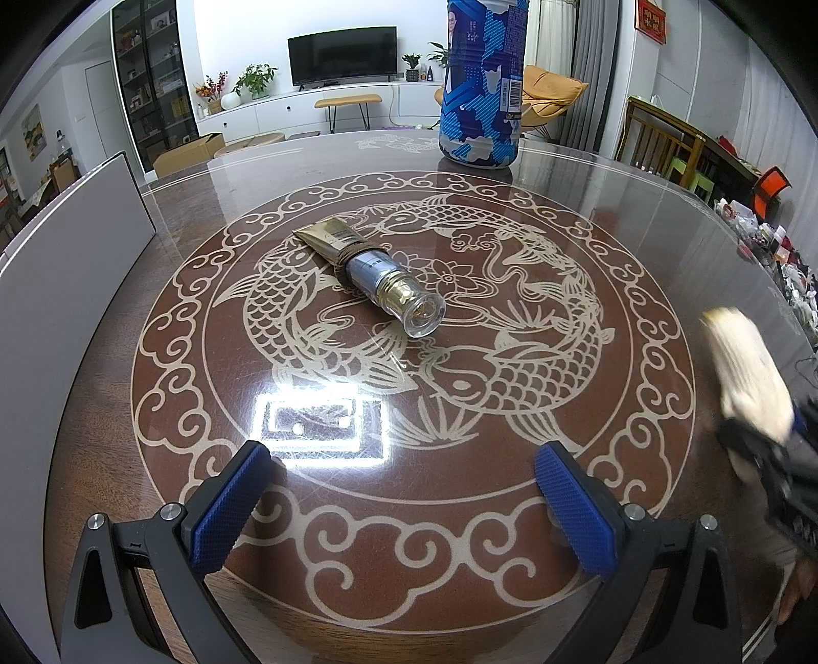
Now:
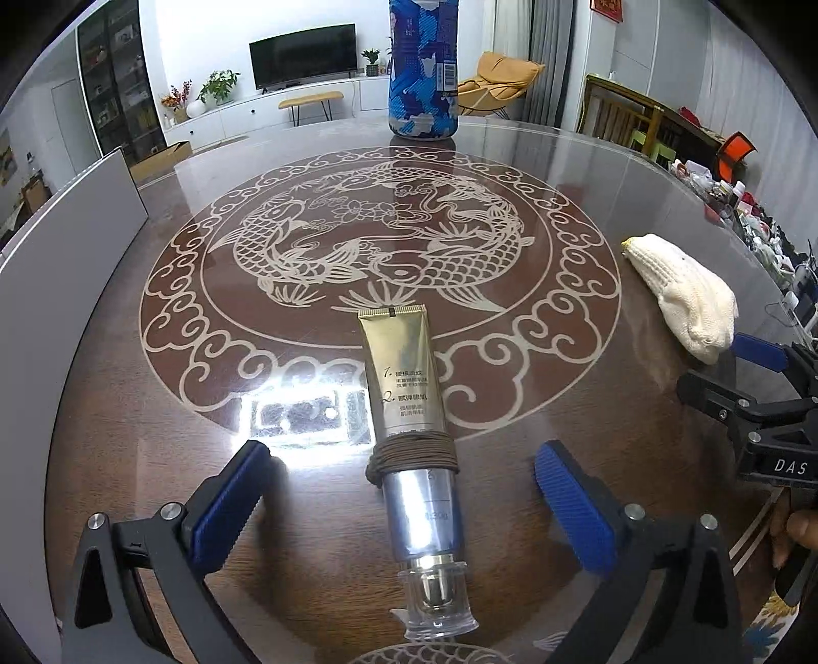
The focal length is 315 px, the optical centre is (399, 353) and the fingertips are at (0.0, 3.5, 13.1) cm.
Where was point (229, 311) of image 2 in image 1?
[235, 414]
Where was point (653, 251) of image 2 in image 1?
[735, 343]
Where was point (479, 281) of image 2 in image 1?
[555, 403]
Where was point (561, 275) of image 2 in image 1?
[641, 389]
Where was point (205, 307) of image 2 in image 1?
[206, 396]
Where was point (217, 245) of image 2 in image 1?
[224, 296]
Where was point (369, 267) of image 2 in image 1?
[421, 372]
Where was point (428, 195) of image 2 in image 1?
[492, 254]
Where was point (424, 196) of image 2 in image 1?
[487, 255]
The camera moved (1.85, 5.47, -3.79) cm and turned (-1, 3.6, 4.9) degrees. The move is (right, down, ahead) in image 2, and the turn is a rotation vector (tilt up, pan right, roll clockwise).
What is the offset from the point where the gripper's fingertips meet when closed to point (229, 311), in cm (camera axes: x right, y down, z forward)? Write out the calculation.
In image 1: (235, 414)
Lens distortion: too large to triangulate
Depth ~ 16.1 cm
Right of the camera ~ -9.8 cm
Down from the camera ~ -2.4 cm
Offset = (right, down, depth) - fingertips = (-9.8, -2.4, 16.1) - (0.0, 3.5, 13.1) = (-9.8, -5.9, 3.0) cm
Would the fingertips close on that exact spot? no
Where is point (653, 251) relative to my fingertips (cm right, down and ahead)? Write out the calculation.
In image 1: (735, 343)
Lens distortion: too large to triangulate
Depth ~ 15.7 cm
Right of the camera ~ 17.6 cm
Down from the camera ~ -7.1 cm
Offset = (right, down, depth) - fingertips = (17.6, -7.1, 15.7) - (0.0, 3.5, 13.1) = (17.6, -10.6, 2.6) cm
Would the fingertips close on that exact spot? no
